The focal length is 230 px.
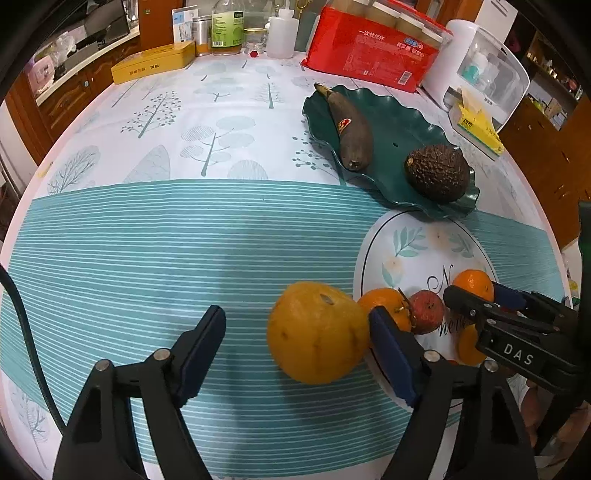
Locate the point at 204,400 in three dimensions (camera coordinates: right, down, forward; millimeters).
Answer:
(-55, 92, 110)

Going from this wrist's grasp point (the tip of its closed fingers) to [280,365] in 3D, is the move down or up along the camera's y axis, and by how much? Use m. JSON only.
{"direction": "down", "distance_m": 0.025}

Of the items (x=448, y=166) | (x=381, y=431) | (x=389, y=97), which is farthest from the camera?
(x=389, y=97)

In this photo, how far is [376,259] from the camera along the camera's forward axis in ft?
0.56

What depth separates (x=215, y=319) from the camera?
96 millimetres

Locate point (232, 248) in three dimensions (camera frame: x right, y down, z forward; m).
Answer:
(-0.044, -0.001, 0.158)

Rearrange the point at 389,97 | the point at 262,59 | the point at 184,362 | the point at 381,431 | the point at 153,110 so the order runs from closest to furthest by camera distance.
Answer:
the point at 184,362, the point at 381,431, the point at 153,110, the point at 389,97, the point at 262,59

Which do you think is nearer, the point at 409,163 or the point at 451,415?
the point at 451,415

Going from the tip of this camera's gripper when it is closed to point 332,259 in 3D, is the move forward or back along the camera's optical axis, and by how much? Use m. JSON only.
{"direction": "forward", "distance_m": 0.036}

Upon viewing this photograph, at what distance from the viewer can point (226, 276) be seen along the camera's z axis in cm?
14.8

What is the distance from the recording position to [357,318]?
3.99 inches

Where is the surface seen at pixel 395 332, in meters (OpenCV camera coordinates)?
(0.043, 0.035, 0.086)

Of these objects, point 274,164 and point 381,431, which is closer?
point 381,431

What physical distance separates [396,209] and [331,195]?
6.6 cm

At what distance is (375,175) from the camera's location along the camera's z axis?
0.21m

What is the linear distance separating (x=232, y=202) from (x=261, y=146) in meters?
0.08

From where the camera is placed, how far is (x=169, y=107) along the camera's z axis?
232 mm

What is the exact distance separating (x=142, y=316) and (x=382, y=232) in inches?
7.82

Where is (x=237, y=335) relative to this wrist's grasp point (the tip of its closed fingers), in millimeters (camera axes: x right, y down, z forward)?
(-35, 18, 2)

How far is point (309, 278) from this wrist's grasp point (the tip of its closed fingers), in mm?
32

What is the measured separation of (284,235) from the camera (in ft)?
0.55

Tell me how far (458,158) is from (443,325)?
15.9 centimetres

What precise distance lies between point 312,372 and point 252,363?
0.05m

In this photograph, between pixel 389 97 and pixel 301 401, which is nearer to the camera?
pixel 301 401

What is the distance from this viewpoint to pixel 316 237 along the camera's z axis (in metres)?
0.17

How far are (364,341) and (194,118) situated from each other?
0.28 meters

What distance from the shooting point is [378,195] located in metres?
0.20
